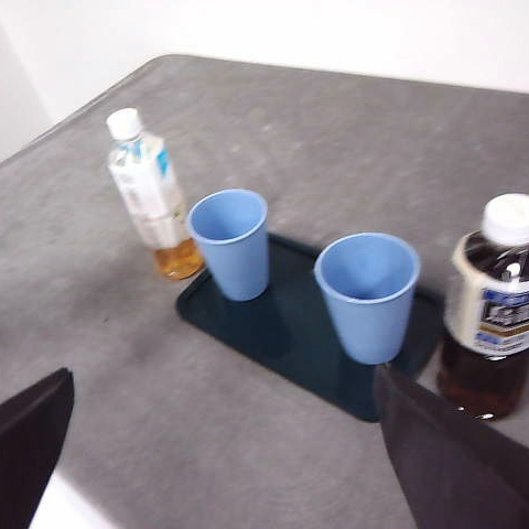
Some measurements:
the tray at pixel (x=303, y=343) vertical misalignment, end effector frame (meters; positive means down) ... 0.187
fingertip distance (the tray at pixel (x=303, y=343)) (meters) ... 0.394
